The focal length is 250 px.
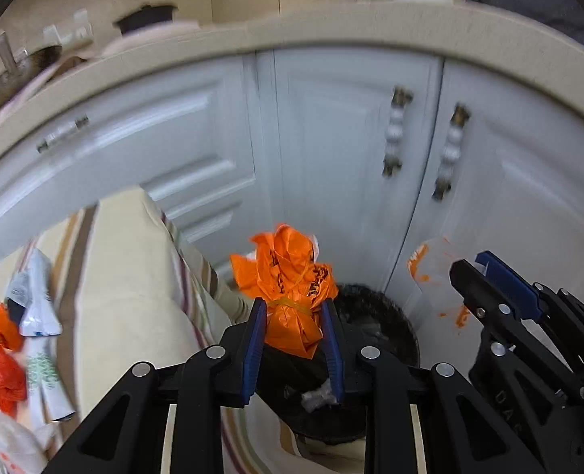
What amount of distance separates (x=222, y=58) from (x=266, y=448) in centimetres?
61.0

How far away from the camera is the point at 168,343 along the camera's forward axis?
0.460 ft

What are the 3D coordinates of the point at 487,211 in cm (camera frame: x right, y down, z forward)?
(22.3, -3.1, 22.0)

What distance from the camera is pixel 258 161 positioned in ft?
1.965

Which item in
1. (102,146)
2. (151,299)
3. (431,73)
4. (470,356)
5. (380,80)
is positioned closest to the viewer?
(151,299)

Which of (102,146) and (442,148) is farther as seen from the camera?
(102,146)

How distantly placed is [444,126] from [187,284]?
0.322 meters

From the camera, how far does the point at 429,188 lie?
278mm

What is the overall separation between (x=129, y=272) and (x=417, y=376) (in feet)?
0.706

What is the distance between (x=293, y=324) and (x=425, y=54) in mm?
290

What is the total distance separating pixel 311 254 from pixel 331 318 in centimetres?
4.2

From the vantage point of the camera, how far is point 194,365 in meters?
0.067

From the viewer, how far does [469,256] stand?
263 millimetres

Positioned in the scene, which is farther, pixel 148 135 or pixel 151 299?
pixel 148 135

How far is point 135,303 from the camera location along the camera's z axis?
0.155 metres

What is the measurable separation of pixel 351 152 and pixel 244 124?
0.281 metres

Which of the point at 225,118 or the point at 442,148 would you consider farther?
the point at 225,118

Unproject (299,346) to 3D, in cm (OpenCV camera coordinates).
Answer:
(0.3, 5.1, 10.7)

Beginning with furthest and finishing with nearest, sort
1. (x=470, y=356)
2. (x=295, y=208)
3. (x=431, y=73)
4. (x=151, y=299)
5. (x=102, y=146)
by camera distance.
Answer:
(x=295, y=208), (x=102, y=146), (x=470, y=356), (x=431, y=73), (x=151, y=299)

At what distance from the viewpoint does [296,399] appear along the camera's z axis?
1.175 feet

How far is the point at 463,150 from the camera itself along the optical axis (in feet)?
0.709

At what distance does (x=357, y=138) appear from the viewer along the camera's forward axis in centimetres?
33.9

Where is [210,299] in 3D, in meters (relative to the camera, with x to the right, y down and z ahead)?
(-0.095, 0.073, 0.273)
